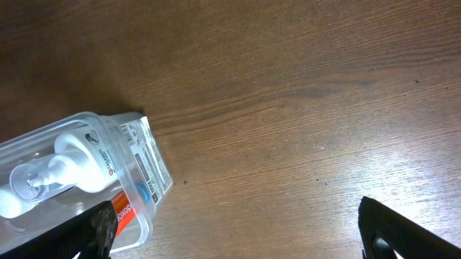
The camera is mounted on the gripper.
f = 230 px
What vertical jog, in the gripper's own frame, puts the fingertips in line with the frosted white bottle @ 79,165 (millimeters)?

37 millimeters down.

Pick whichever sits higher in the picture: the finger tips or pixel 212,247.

The finger tips.

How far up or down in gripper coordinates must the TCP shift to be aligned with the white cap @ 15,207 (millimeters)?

75 millimeters down.

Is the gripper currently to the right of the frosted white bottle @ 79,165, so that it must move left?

Yes

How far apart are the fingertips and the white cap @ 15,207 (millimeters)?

Roughly 215 millimeters.

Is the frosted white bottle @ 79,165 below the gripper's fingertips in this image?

No.

